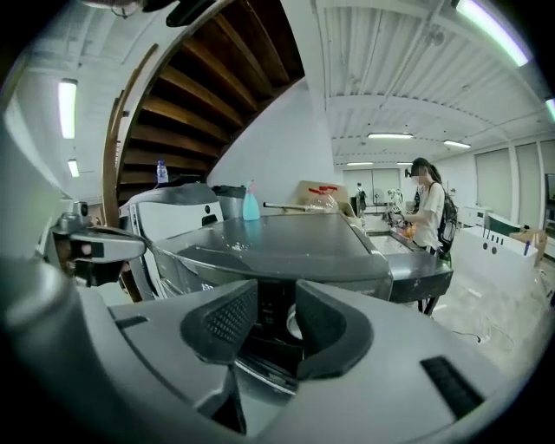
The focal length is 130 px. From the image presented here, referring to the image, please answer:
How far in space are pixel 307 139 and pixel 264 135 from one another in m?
0.562

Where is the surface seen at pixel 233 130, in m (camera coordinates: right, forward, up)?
(-0.610, 1.557, 1.201)

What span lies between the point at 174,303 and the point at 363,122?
12.741 feet

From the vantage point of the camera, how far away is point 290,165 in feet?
5.246

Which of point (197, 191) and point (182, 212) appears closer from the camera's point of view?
point (182, 212)

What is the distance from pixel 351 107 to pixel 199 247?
2971 mm

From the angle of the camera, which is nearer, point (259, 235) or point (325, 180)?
point (259, 235)

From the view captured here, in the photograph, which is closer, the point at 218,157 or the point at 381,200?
the point at 218,157

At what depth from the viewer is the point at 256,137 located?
156.4cm

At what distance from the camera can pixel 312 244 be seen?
0.822 feet

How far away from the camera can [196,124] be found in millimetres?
1076

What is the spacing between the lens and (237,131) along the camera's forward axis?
155.9 cm

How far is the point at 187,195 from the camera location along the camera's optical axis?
2.042 ft

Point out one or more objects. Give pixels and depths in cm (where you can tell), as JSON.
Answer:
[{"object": "person", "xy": [429, 213]}, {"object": "dial", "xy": [293, 324], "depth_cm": 14.0}]

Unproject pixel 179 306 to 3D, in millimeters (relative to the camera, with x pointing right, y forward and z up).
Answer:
(-42, 42, -38)

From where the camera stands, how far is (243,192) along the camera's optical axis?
132.5 centimetres

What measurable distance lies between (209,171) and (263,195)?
0.946 metres

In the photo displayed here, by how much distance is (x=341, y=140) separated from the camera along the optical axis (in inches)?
134.38
